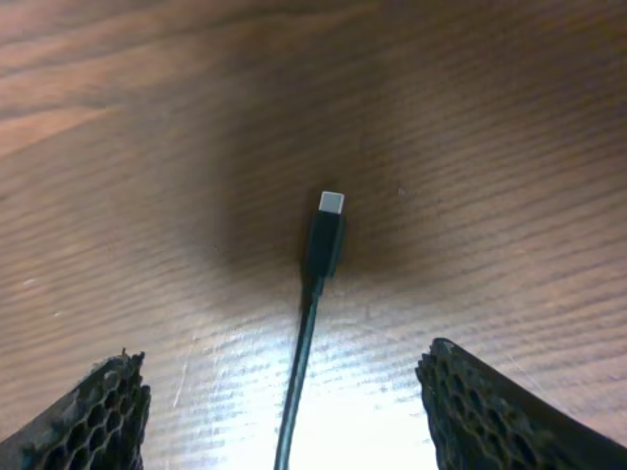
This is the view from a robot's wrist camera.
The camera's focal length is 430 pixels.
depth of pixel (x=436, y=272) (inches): 6
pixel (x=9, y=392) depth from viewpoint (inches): 6
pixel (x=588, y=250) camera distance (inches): 6
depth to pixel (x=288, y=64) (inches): 6
